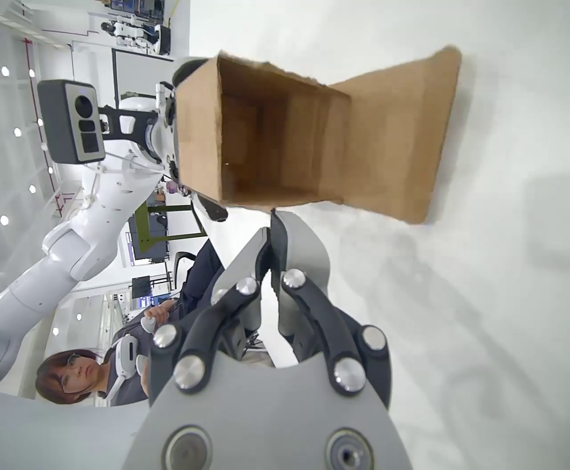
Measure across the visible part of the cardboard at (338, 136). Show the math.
True span ≈ 15.2 cm
Edge pixels: (178, 141), (444, 134)
Apparent span = √((444 − 178)² + (141 − 134)²) = 266 px
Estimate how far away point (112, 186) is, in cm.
32.2
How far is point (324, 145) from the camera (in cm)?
14.1
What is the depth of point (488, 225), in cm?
8.1
